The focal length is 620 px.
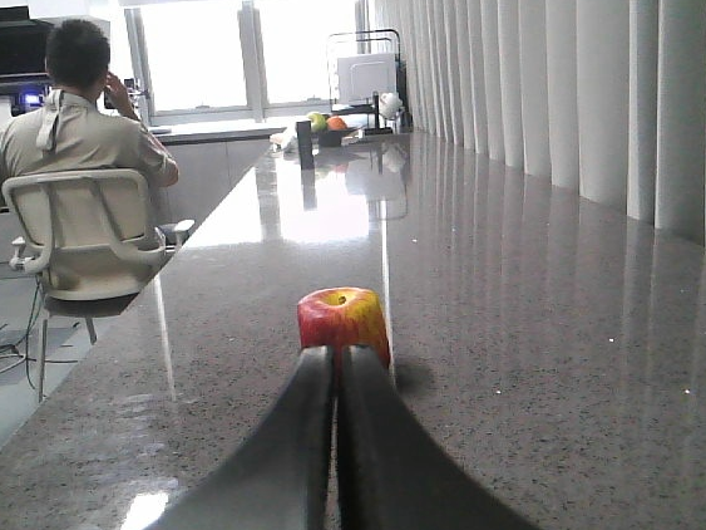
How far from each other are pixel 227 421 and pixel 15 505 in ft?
0.427

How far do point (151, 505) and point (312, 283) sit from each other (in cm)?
39.0

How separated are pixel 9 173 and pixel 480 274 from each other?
184.6 centimetres

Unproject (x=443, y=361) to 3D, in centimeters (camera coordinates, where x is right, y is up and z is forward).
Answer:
(7.0, -7.5, 49.2)

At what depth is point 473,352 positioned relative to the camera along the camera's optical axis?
504 mm

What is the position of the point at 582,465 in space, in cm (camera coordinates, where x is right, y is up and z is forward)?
(12.8, -11.1, 35.7)

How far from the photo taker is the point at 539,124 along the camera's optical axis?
1.298m

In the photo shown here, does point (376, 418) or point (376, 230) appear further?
point (376, 230)

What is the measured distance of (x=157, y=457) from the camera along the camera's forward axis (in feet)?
1.277

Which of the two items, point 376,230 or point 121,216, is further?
point 121,216

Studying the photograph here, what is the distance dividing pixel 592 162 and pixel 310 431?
106.1cm

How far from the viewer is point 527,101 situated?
131.7 cm

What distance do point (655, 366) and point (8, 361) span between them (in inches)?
115.33

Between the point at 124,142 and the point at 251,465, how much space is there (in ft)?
6.797

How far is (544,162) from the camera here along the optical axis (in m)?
1.310

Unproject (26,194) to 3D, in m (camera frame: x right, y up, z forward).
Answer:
(-1.039, 0.226, 1.955)

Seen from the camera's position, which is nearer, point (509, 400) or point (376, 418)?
point (376, 418)

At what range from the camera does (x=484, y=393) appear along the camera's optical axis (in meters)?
0.438

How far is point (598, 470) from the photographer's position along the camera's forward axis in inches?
13.85

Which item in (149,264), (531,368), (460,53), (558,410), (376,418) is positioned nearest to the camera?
(376,418)

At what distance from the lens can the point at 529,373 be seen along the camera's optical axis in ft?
1.520

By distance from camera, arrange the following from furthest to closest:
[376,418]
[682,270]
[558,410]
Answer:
[682,270] → [558,410] → [376,418]

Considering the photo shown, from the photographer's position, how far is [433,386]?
45.3 cm
